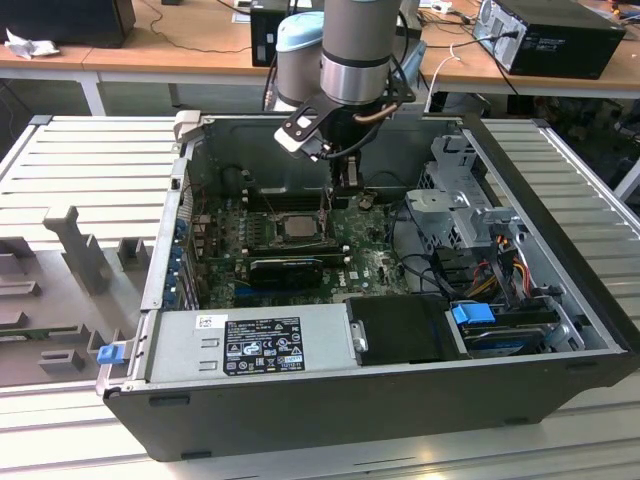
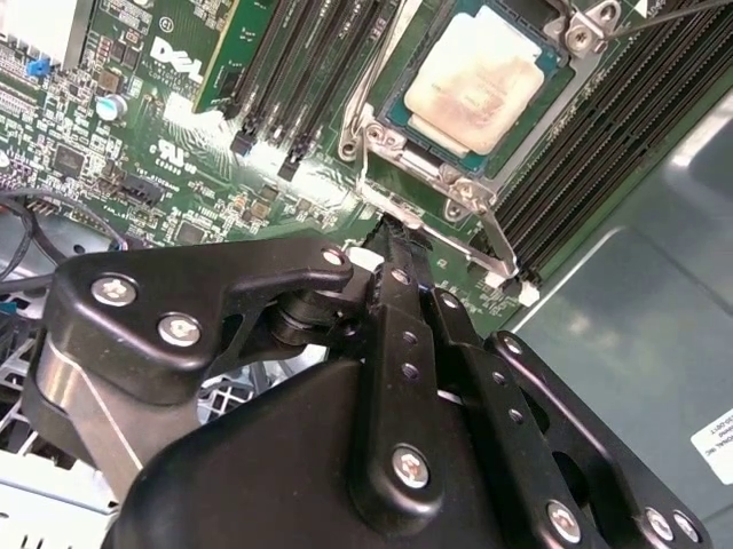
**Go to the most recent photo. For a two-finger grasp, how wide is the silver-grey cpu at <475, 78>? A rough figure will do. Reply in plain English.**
roughly 4 centimeters

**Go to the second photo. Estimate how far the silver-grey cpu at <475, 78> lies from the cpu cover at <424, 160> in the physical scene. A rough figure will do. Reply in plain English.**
It comes to 4 centimeters.

